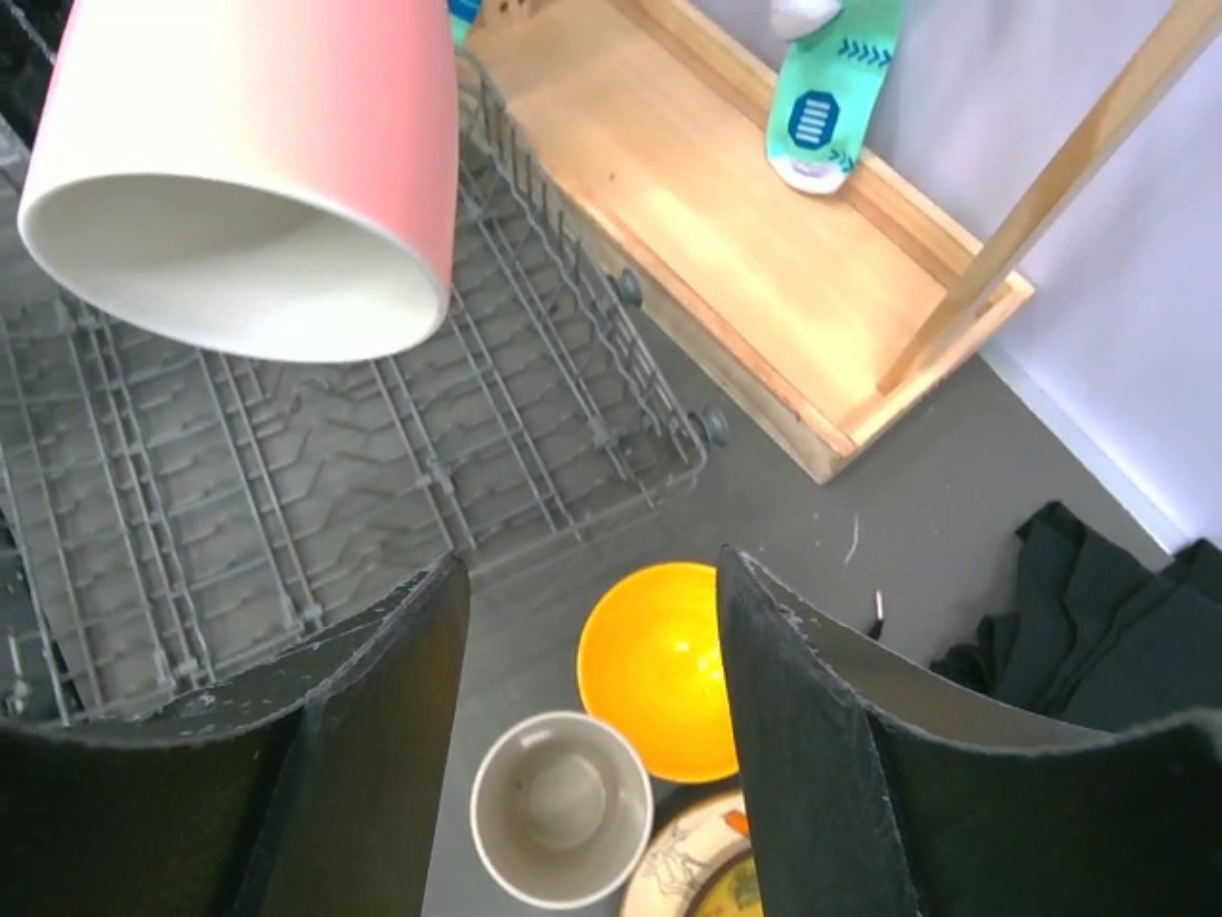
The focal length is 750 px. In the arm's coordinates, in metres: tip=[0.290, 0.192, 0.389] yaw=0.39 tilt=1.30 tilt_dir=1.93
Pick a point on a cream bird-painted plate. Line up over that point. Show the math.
Cream bird-painted plate: at (697, 868)
Where the gripper would land: (553, 710)
Error right in the image ~ 0.092 m
Error up in the image ~ -0.079 m
Image right, in the arm's axes = (cos(yaw), sin(yaw)) = (cos(0.39), sin(0.39)) = (0.925, 0.380)
Image up, in the arm's axes = (-sin(yaw), cos(yaw)) = (-0.380, 0.925)
Move = error right * image right + error up * image up = 0.092 * (0.925, 0.380) + (-0.079) * (-0.380, 0.925) = (0.115, -0.038) m
Target = tip + move = (0.290, 0.192) + (0.115, -0.038) = (0.405, 0.154) m
Distance to move = sqrt(0.115**2 + (-0.038)**2) = 0.121 m
Already lined up (within 0.02 m)? 0.121 >= 0.02, so no
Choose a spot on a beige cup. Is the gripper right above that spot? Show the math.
Beige cup: at (562, 797)
Where the gripper would land: (553, 710)
Error right in the image ~ 0.011 m
Error up in the image ~ -0.039 m
Image right, in the arm's axes = (cos(yaw), sin(yaw)) = (cos(0.39), sin(0.39)) = (0.925, 0.380)
Image up, in the arm's axes = (-sin(yaw), cos(yaw)) = (-0.380, 0.925)
Move = error right * image right + error up * image up = 0.011 * (0.925, 0.380) + (-0.039) * (-0.380, 0.925) = (0.025, -0.032) m
Target = tip + move = (0.290, 0.192) + (0.025, -0.032) = (0.315, 0.160) m
Distance to move = sqrt(0.025**2 + (-0.032)**2) = 0.041 m
Lined up (within 0.02 m)? 0.041 >= 0.02, so no
